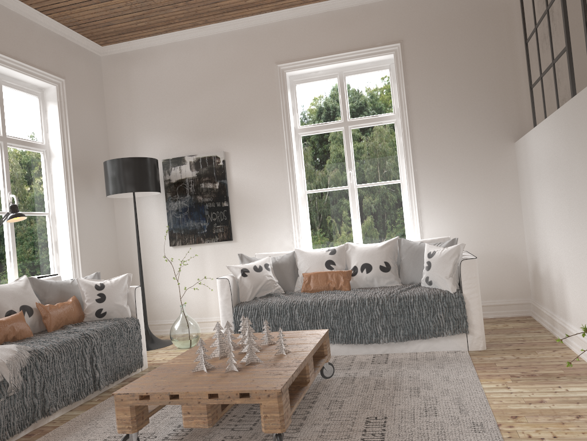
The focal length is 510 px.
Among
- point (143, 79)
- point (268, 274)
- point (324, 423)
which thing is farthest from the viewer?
point (143, 79)

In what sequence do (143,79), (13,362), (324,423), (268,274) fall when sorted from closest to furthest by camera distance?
(324,423), (13,362), (268,274), (143,79)

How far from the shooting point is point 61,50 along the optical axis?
16.0 ft

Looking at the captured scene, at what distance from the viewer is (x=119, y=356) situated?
3549 millimetres

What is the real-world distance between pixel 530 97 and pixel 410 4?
1.41 meters

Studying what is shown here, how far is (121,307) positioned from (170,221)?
1612 mm

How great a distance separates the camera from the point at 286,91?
16.5ft

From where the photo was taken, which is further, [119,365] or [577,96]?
[119,365]

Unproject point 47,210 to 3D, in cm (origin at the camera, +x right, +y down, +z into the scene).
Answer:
(-229, -9, 474)

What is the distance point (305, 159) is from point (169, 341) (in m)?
2.23

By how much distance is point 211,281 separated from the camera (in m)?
5.19

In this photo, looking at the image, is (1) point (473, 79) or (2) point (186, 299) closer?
(1) point (473, 79)

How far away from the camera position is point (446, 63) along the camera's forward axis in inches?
183

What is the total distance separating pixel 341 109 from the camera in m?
5.07

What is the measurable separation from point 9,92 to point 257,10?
236 centimetres

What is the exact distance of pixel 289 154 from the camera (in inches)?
197

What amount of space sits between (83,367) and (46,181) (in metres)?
2.28

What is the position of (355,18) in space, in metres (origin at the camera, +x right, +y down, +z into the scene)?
(0.59, -1.93, 4.85)

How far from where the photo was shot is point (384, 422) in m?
2.38

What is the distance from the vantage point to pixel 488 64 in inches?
180

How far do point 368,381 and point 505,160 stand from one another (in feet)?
8.41

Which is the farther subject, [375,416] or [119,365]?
[119,365]

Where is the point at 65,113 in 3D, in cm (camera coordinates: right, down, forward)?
(-217, -101, 483)
